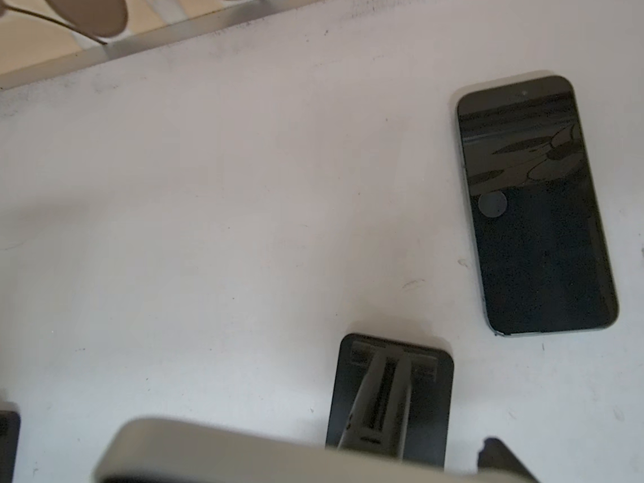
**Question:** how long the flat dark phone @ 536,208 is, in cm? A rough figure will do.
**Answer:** About 15cm

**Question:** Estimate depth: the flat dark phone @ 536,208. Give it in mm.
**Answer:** About 233mm

